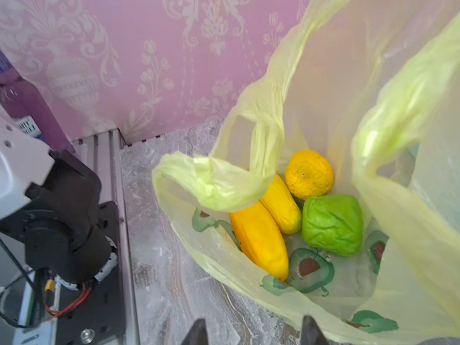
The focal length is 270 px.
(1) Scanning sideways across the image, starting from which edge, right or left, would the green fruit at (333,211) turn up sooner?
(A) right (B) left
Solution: (A) right
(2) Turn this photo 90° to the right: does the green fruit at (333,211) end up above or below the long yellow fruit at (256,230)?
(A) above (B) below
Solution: (B) below
